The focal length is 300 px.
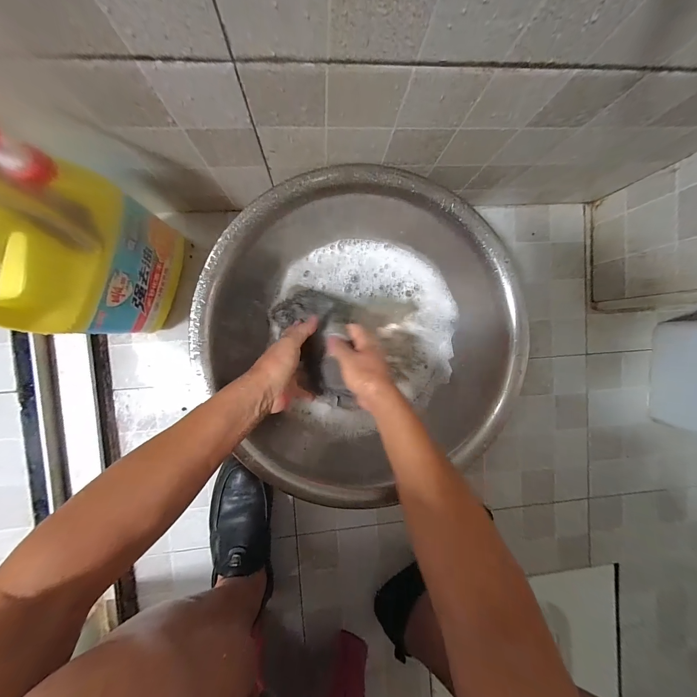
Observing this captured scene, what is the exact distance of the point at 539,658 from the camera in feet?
0.767

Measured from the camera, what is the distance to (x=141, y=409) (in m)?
0.522

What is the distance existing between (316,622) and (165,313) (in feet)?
2.061

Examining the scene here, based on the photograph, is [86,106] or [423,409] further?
[423,409]

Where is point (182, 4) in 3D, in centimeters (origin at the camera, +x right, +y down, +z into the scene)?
(-11.1, -22.9, 19.7)

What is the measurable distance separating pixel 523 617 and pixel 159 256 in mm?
572

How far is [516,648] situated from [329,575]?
1.514 ft

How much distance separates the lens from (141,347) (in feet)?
1.671

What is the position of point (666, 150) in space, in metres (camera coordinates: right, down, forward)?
(0.436, -0.271, 0.407)

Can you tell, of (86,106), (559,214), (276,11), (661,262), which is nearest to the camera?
(276,11)

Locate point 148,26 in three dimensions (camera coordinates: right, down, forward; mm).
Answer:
(-140, -226, 208)

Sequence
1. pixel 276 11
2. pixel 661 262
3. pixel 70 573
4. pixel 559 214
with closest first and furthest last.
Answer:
pixel 276 11 → pixel 70 573 → pixel 661 262 → pixel 559 214

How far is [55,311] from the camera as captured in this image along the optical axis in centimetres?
30.4

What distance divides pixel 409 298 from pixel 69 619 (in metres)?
0.543

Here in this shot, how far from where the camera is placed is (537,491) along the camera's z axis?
605 mm

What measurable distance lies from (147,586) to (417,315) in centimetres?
69.4

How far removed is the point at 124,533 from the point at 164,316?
0.341 meters

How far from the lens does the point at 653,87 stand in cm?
28.9

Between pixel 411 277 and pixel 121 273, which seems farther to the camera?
pixel 411 277

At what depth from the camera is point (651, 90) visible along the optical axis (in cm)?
29.3

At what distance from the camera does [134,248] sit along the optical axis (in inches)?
14.51

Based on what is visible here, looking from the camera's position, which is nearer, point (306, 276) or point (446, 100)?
point (446, 100)

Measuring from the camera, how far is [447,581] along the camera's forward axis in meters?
0.287
